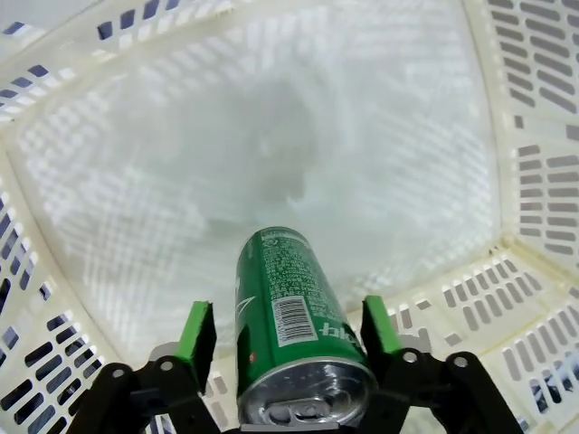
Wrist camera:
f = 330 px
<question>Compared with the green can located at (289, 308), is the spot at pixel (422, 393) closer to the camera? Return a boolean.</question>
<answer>True</answer>
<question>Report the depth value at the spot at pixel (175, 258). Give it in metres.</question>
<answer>0.217 metres</answer>
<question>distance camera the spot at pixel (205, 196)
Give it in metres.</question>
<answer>0.206 metres</answer>
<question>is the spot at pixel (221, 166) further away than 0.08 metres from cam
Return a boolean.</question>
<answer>True</answer>
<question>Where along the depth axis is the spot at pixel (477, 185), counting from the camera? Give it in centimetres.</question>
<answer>23.3 centimetres</answer>
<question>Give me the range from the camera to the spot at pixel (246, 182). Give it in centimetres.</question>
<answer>20.7 centimetres</answer>
